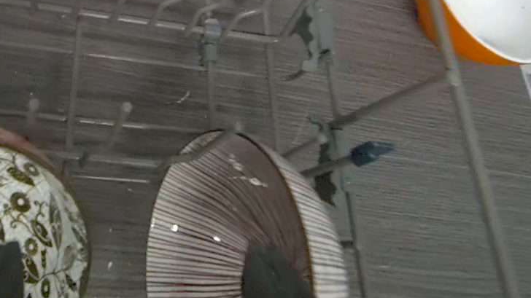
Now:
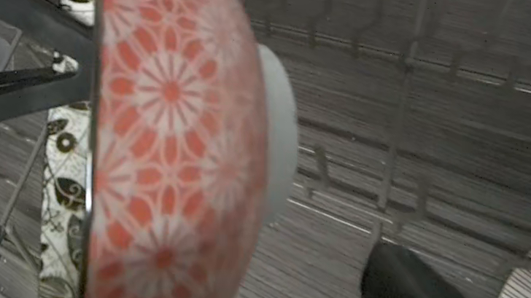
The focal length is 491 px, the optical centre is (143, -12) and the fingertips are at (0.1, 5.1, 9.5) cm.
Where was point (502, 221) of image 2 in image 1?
[152, 131]
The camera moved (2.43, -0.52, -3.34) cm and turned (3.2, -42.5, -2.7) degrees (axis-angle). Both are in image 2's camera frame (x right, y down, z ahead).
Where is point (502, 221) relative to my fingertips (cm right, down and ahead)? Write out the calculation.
Same point in image 1: (152, 131)
Lens distortion: small
With the camera's turn undone = (152, 131) rotated by (-3.2, 42.5, 2.7) degrees = (603, 235)
Disparity in x = 603 - 502 = 101 px
Pixels from centre = 603 - 143 = 460 px
Depth = (focal length · move right - pixels from centre · move ahead) / disparity = (491 · 2.43 - 460 · (-3.34)) / 101 = (1193.13 - (-1536.4)) / 101 = 2729.53 / 101 = 27.0 cm
Right of the camera ≈ 19.8 cm
Down from the camera ≈ 12.0 cm
From the fingertips = (right, down, depth) - fingertips = (19.8, 12.0, 27.0) - (0.1, 5.1, 9.5) = (19.7, 6.9, 17.5) cm
Would closing now pinch that exact spot? no
